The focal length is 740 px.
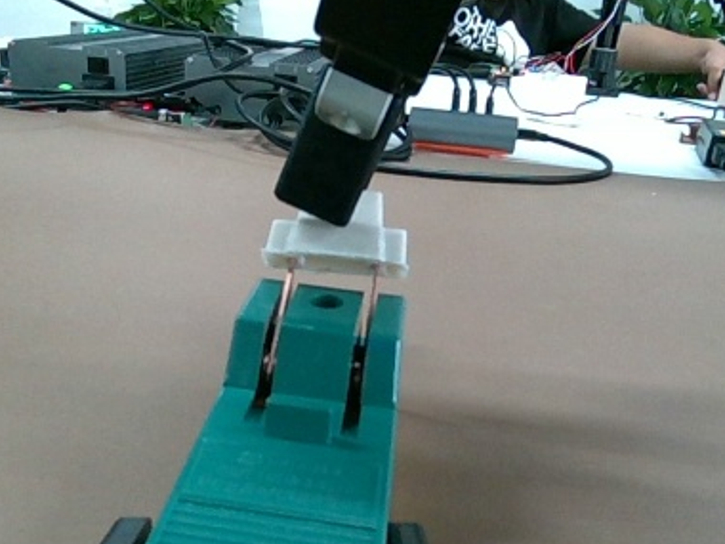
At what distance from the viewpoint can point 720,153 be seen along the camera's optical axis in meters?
0.699

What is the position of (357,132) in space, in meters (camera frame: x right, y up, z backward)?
(-0.001, 0.033, -0.180)

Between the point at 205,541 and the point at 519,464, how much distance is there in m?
0.112

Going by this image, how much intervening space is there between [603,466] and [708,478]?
3.1 centimetres

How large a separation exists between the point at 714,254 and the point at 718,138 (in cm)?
33.1

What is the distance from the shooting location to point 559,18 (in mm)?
1869

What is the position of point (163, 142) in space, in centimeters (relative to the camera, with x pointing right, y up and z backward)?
(-15.5, 10.0, -57.4)

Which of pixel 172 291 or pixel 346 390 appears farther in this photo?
pixel 172 291

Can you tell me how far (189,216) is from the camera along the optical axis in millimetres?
406

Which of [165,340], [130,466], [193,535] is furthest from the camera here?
[165,340]

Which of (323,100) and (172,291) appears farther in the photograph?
(172,291)

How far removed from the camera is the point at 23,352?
0.251 metres

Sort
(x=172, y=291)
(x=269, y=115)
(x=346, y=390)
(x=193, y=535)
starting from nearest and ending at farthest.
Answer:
(x=193, y=535) → (x=346, y=390) → (x=172, y=291) → (x=269, y=115)

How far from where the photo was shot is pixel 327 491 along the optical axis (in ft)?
0.485

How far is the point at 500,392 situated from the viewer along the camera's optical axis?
0.255 m

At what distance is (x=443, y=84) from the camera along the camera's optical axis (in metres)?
0.747

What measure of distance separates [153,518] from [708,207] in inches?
18.17

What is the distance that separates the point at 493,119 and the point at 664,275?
0.297 metres

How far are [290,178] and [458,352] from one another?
11.9cm

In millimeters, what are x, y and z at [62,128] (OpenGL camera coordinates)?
(-242, 115, -589)

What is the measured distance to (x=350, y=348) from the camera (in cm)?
17.6

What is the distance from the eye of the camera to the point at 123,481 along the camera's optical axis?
0.629ft

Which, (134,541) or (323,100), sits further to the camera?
(323,100)
